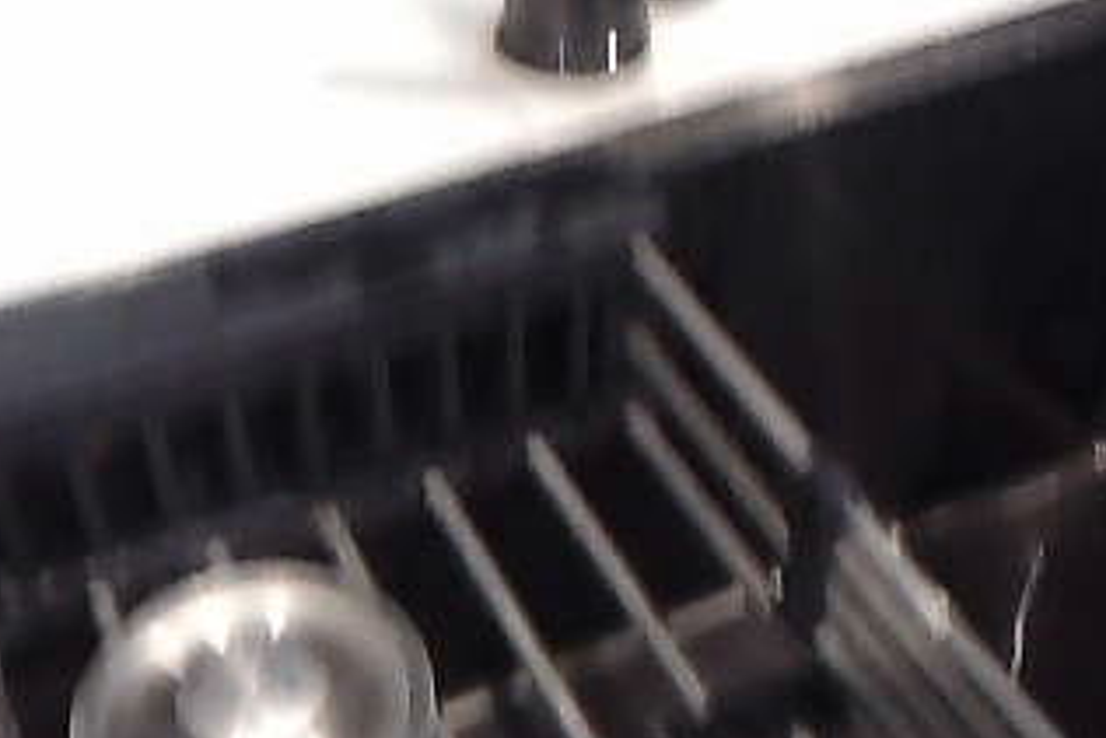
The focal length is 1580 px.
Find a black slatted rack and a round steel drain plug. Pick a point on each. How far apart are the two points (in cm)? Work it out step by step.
Black slatted rack: pixel (715, 736), depth ≈ 38.9 cm
Round steel drain plug: pixel (250, 711), depth ≈ 37.5 cm
Offset across the image ≈ 11.2 cm
Depth offset = 38.9 − 37.5 = 1.4 cm
Distance = √(offset across the image² + depth offset²) = √(11.2² + 1.4²) = 11.3 cm
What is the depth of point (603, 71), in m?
0.480
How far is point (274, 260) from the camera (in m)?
0.410
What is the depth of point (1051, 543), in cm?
60.7
